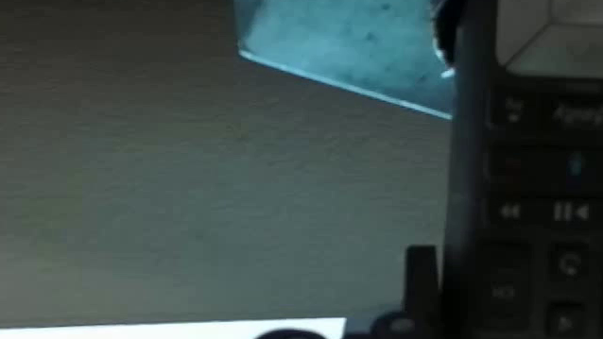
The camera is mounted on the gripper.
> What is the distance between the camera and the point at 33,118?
30.6cm
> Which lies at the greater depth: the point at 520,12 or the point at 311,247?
The point at 311,247
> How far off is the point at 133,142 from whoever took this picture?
30.4cm
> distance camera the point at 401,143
31.7cm
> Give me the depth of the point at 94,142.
30.2cm
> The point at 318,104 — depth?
32.5cm
